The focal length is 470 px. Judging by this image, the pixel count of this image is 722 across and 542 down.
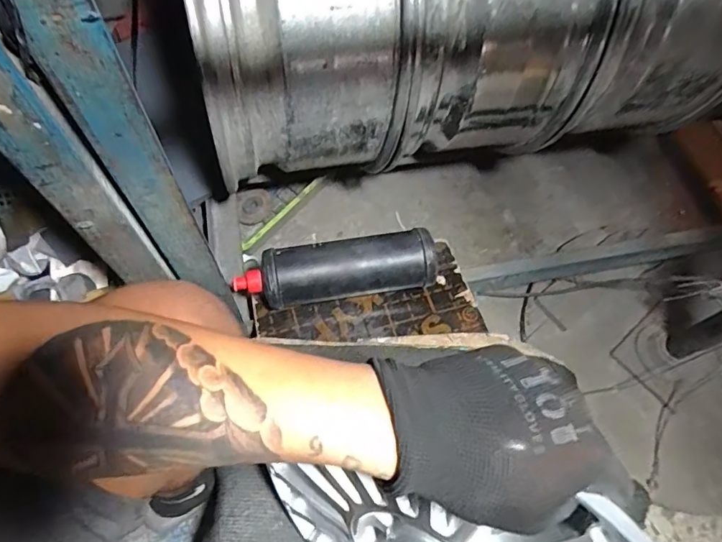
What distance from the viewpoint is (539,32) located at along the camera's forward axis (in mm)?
563

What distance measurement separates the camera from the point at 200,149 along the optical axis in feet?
2.635

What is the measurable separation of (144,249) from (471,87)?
428 mm

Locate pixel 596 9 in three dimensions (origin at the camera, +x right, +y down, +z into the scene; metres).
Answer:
(0.262, -0.292, 0.542)

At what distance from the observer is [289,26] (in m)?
0.485

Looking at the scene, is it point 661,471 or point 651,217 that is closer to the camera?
point 661,471

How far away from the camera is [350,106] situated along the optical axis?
1.849 ft

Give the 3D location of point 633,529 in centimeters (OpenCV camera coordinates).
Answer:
(14.3, 13.7, 25.9)

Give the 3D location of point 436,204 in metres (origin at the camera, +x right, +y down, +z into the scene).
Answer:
(0.149, -0.134, 0.957)

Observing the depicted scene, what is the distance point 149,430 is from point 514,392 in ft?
0.596

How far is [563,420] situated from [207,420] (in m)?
0.175

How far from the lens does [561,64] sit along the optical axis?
0.595 metres

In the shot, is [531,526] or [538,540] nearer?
[531,526]

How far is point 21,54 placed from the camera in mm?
252

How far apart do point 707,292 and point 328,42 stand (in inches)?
23.38

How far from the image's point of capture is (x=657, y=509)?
73.6 cm

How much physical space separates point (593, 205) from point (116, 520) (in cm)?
98.9

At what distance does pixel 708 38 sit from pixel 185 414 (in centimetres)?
73.8

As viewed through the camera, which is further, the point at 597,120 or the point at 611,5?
the point at 597,120

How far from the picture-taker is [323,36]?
1.659ft

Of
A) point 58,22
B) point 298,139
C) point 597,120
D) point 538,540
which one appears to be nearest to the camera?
point 58,22

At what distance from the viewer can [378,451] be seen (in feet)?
0.731

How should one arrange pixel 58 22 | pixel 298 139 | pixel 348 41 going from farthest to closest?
pixel 298 139 → pixel 348 41 → pixel 58 22
